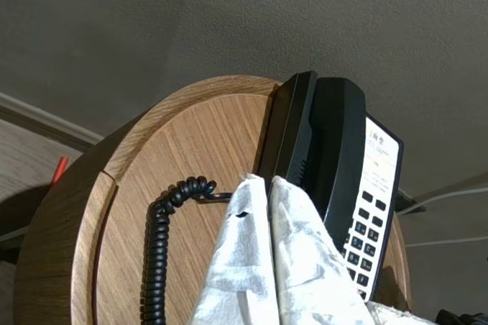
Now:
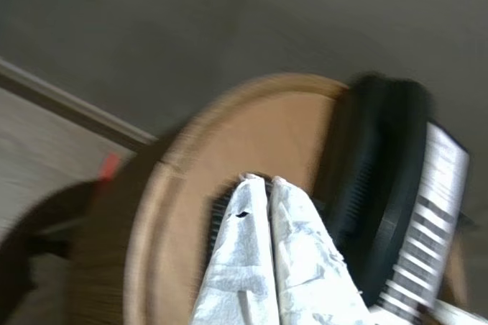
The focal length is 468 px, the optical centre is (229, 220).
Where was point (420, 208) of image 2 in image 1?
[362, 202]
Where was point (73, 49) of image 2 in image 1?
[14, 53]
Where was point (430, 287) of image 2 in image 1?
[372, 277]
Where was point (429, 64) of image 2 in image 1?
[365, 59]
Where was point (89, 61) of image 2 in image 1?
[31, 65]
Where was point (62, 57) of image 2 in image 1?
[3, 61]
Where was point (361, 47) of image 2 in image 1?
[299, 44]
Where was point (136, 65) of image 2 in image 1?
[80, 68]
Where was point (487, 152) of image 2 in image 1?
[427, 141]
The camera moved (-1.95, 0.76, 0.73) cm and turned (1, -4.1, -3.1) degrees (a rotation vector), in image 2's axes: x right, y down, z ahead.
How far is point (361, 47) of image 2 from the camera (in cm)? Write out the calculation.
Match in image 1: (299, 44)
Lens distortion: small
With the camera's turn undone = (299, 44) rotated by (-1, 4.1, 3.1) degrees = (342, 56)
Parallax in x = 342 - 361 = -19 px
Pixels from centre = 342 - 229 = 113 px
Depth = (focal length · move right - pixels from centre · move ahead) / parallax = (468 · (-1.95) - 113 · 0.73) / (-19) = (-912.6 - 82.49) / (-19) = -995.09 / (-19) = 52.4 cm
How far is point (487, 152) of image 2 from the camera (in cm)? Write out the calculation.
Match in image 1: (427, 141)
Lens distortion: small
With the camera's turn undone = (427, 141) rotated by (-1, 4.1, 3.1) degrees = (471, 159)
Parallax in x = 471 - 487 = -16 px
Pixels from centre = 471 - 229 = 242 px
Depth = (focal length · move right - pixels from centre · move ahead) / parallax = (468 · (-1.95) - 242 · 0.73) / (-16) = (-912.6 - 176.66) / (-16) = -1089.26 / (-16) = 68.1 cm
